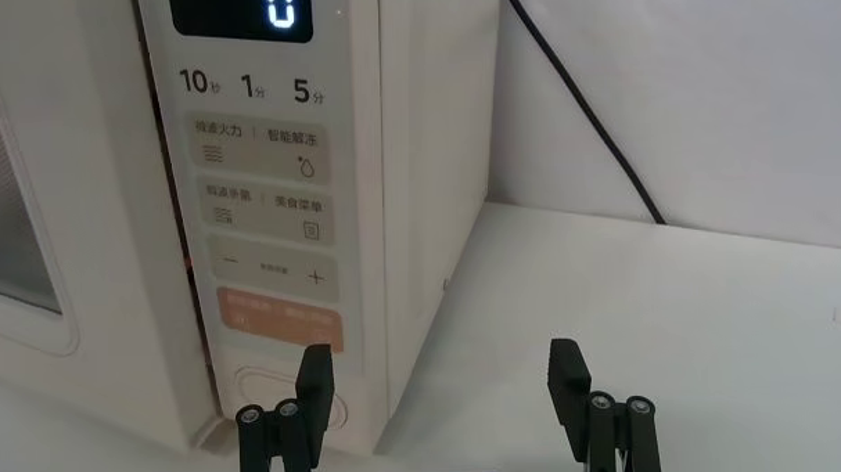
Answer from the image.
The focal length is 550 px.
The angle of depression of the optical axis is 31 degrees.
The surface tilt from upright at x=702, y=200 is 3 degrees.
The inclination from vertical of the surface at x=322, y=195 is 0 degrees.
